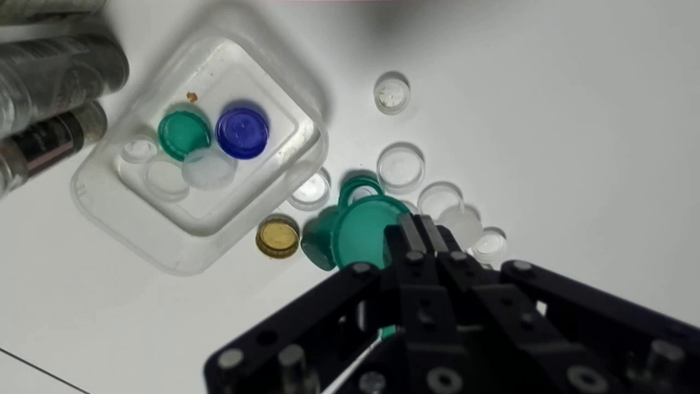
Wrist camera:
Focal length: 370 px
The span of the dark blue cap at (x=241, y=125) from edge to edge is 41 mm.
The distance from the camera to the green cap at (x=183, y=129) is 294 mm.
To fit around the gold cap at (x=278, y=233), the fingers should spread 39 mm.
Side to side, the width of the green cap at (x=183, y=129) is about 40 mm.
